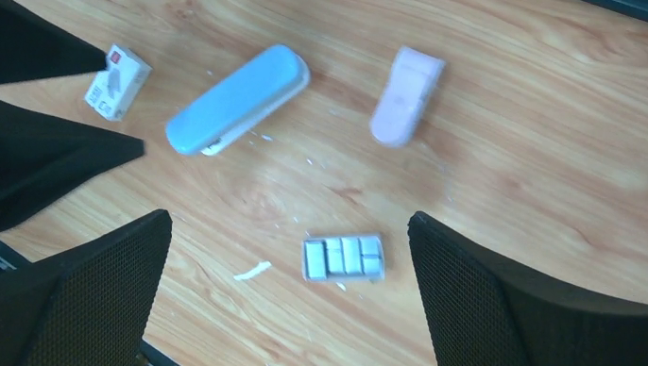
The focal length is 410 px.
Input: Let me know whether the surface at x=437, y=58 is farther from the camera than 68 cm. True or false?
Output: False.
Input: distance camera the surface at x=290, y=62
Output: 26.1 cm.
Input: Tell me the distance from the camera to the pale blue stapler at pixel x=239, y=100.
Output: 26.5 cm.
